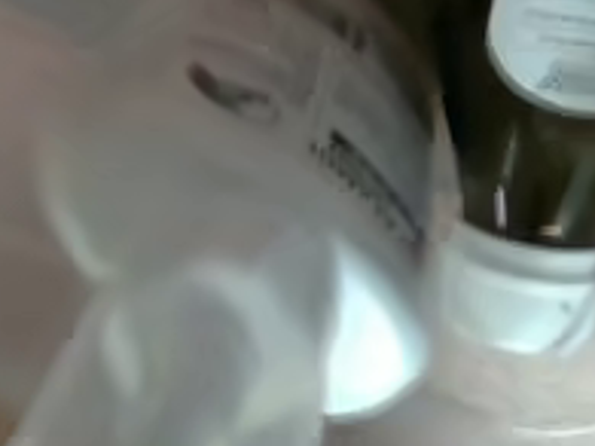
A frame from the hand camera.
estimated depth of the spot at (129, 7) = 0.22 meters
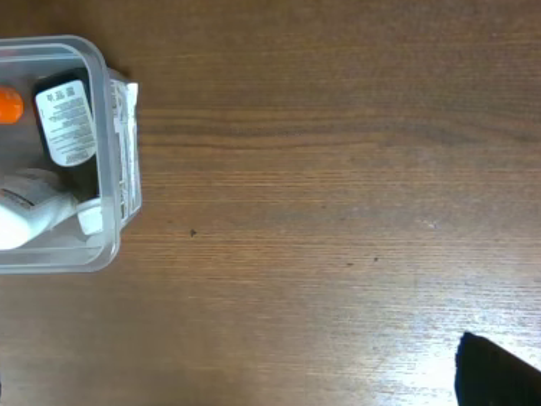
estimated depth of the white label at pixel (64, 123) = 0.30 meters
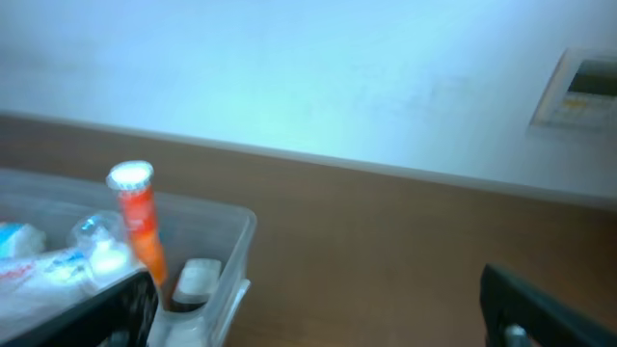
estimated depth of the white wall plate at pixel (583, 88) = 0.53 meters
